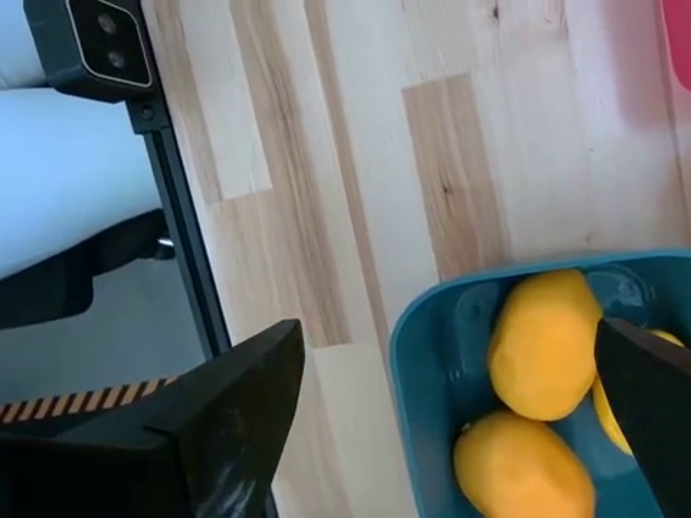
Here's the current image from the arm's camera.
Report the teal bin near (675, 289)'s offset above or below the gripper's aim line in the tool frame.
1.4 in down
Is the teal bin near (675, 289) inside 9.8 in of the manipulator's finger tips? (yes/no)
yes
